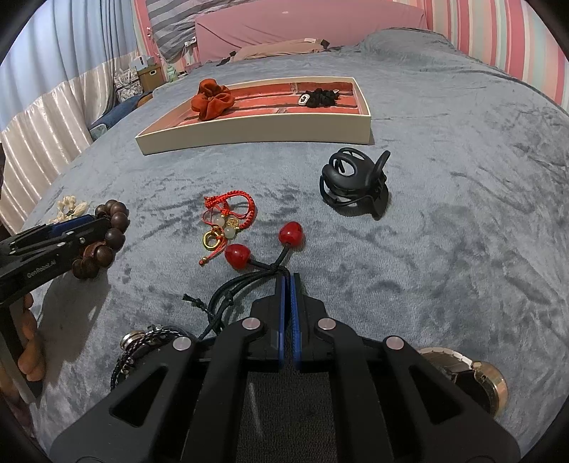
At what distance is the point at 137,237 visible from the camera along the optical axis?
159 mm

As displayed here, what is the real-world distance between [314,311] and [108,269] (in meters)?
0.17

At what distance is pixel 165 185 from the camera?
203 mm

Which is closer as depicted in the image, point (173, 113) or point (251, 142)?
point (251, 142)

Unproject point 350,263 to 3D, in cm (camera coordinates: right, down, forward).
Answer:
(4.0, 2.2, 12.8)

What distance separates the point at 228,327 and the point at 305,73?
68.8 cm

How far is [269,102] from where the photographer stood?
0.35m

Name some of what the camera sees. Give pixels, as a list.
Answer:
- gold watch (469, 373)

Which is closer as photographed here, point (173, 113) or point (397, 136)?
point (397, 136)

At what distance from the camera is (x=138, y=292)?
0.409ft

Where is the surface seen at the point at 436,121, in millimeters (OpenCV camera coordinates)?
(232, -160, 248)

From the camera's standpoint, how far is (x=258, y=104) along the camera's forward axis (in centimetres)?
34.9

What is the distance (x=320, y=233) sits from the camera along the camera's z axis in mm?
145

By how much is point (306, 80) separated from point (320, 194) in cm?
33.1

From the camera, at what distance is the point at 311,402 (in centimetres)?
8.0

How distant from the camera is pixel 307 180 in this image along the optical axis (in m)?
0.18

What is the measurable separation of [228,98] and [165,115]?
0.12 metres
